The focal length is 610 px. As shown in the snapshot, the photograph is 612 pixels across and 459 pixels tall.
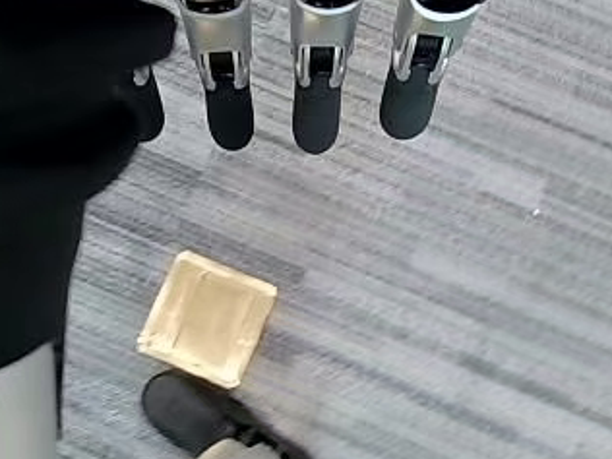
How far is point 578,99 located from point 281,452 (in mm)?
454

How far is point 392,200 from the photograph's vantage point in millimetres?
612

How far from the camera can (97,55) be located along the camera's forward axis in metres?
0.055

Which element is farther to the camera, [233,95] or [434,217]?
[434,217]

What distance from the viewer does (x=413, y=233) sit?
0.610 metres

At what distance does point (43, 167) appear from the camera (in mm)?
54

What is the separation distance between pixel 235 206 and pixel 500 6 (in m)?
0.334

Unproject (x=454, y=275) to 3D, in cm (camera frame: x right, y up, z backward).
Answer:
(14.5, -4.7, -60.7)

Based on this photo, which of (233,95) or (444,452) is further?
(444,452)

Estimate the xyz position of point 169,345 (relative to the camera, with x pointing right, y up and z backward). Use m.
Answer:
(-0.129, -0.110, -0.563)

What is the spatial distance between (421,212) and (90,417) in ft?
1.220

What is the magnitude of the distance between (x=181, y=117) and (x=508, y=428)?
0.438 m

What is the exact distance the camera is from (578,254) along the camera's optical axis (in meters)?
0.622

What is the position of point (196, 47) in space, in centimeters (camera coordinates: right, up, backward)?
(-3.0, 5.0, -17.2)

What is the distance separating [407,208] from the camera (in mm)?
612

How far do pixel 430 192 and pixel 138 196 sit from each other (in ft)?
0.935

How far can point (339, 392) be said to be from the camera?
57.7 centimetres

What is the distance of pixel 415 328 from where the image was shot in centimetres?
59.5

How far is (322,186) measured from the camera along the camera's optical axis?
0.607 metres

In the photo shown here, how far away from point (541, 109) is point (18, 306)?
2.122 feet

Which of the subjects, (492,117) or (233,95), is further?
(492,117)
